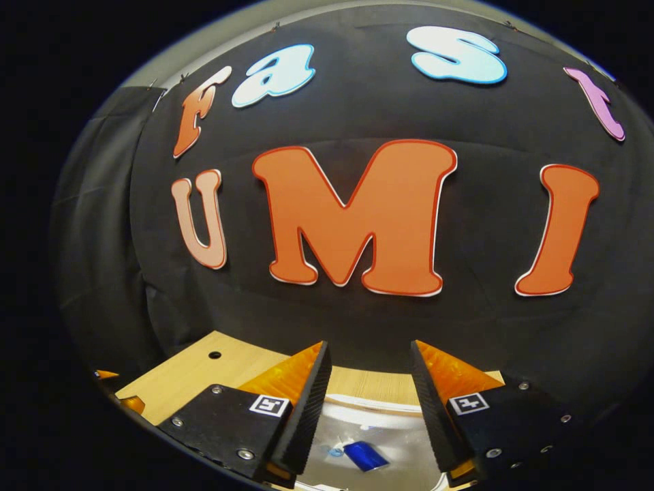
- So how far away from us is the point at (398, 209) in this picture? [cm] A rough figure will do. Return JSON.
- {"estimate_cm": 31}
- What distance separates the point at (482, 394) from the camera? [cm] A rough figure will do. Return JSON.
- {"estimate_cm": 5}
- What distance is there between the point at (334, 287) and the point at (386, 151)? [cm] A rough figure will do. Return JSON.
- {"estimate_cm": 29}
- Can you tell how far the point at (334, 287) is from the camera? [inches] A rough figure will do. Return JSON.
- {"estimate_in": 16}
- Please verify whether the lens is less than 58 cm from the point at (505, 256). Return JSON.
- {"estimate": true}
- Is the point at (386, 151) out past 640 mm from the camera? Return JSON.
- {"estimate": false}
